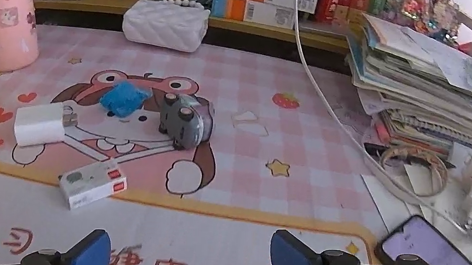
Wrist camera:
Q1. If a person has spotted the grey toy car at 185,121, is looking rightward in the picture the right advice for finding the white charger block at 40,125?
A1. no

Q2. If the image were flipped left-to-right, on which side of the white charger block at 40,125 would the grey toy car at 185,121 be, right or left?
A2. left

Q3. After a vertical flip (top swapped with bottom), which half of the image would the small white carton at 93,183 be in, left or right?
A3. left

